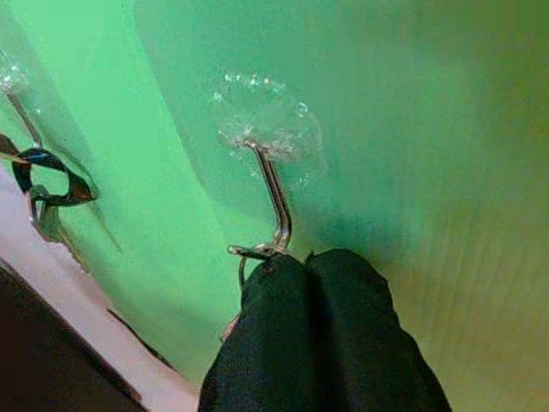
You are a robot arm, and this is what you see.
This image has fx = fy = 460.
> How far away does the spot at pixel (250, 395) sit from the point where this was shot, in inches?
The depth is 2.3 inches.
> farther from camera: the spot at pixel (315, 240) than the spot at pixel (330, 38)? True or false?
True
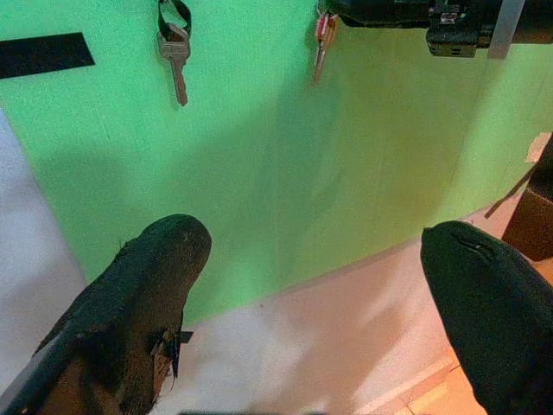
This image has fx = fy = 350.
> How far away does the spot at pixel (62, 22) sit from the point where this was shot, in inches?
The depth is 6.9 inches.
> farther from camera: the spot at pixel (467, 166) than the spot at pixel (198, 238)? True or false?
True
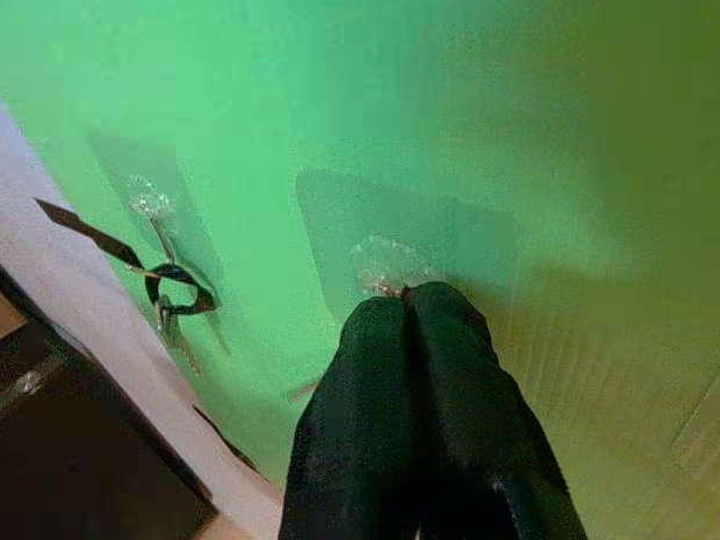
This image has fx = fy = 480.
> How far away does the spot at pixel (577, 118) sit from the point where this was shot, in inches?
The depth is 2.5 inches.
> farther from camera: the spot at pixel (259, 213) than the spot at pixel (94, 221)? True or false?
False
